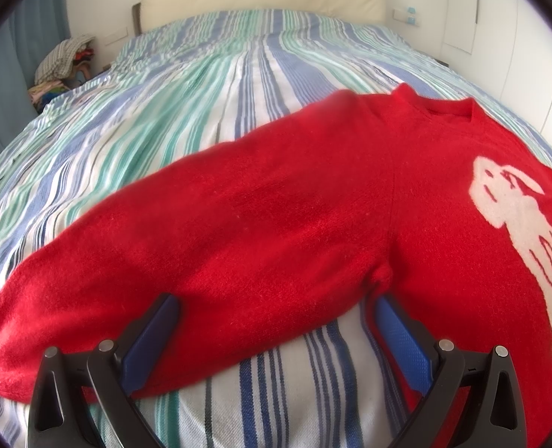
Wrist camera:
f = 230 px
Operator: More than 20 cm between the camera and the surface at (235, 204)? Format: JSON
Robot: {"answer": false}
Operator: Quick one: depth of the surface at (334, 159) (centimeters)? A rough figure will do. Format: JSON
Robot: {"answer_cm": 13}
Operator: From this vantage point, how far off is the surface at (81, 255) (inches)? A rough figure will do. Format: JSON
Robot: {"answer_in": 3}
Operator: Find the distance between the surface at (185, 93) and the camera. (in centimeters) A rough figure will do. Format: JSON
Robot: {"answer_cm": 25}
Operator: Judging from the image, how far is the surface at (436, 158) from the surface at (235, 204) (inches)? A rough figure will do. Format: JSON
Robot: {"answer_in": 6}
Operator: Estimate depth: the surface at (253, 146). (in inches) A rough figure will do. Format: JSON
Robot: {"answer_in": 6}
